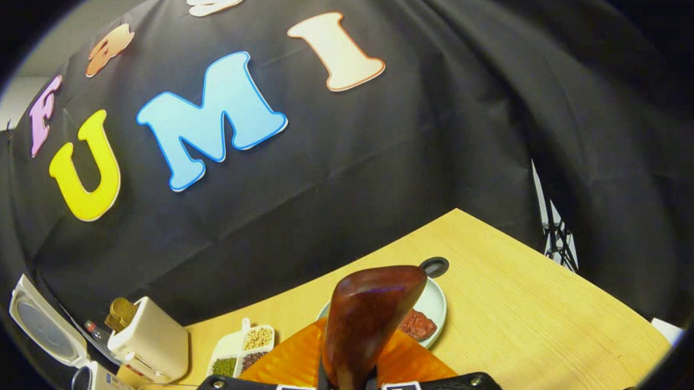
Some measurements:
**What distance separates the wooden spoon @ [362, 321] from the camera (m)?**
~0.067 m

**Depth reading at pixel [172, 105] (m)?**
~0.494 m

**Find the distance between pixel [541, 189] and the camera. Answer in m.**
~0.588 m

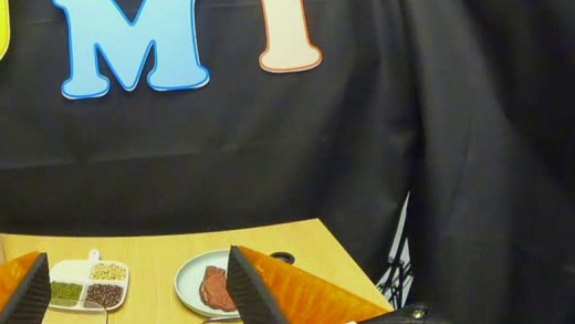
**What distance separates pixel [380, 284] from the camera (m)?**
~1.155 m

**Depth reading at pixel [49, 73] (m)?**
~0.628 m

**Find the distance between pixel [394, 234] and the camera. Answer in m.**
~1.083 m

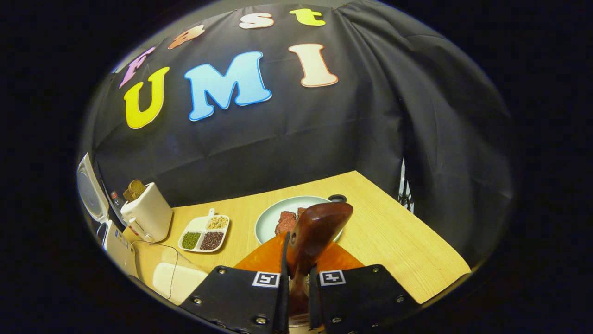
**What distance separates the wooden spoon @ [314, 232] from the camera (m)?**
~0.068 m

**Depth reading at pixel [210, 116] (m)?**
~0.476 m

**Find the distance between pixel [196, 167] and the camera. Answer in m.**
~0.520 m

